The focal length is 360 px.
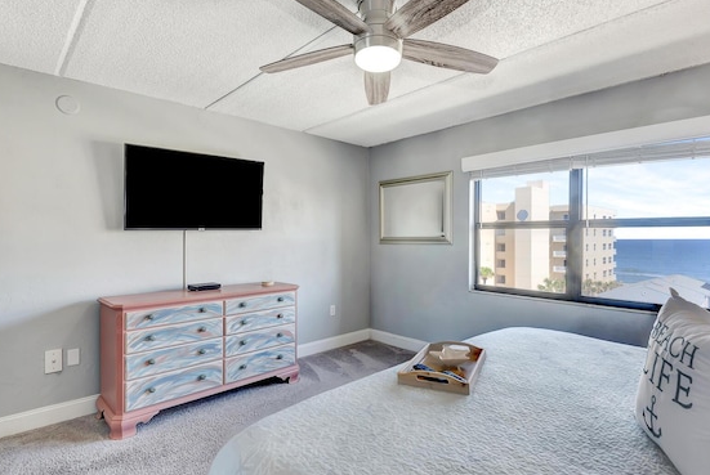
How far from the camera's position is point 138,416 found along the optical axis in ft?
7.90

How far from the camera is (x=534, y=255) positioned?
3088 millimetres

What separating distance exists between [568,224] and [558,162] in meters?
0.50

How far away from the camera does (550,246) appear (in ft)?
9.72

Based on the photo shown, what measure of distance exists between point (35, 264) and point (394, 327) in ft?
10.4

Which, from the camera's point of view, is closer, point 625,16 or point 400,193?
point 625,16

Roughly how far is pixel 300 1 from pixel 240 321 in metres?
2.27

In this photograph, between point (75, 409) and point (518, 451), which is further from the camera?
point (75, 409)

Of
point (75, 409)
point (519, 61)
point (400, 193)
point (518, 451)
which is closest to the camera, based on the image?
point (518, 451)

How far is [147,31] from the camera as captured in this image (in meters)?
2.00

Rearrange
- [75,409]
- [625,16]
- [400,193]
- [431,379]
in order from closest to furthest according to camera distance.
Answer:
1. [431,379]
2. [625,16]
3. [75,409]
4. [400,193]

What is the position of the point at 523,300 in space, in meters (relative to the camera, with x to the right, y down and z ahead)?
(1.46, 0.54, 3.04)

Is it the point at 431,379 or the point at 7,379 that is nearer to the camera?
the point at 431,379

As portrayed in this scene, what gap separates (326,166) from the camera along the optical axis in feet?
13.3

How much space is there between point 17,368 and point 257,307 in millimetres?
1521

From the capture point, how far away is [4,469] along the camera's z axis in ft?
6.75

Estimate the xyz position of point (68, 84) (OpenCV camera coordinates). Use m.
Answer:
(-1.98, -1.07, 2.63)

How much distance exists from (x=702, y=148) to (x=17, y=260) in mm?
4463

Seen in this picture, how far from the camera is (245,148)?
3.47 m

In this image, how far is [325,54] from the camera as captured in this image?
1769 mm

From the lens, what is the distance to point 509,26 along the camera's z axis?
73.1 inches

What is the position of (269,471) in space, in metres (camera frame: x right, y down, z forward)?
(-0.23, 0.65, 1.01)

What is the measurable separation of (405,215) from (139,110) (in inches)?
103
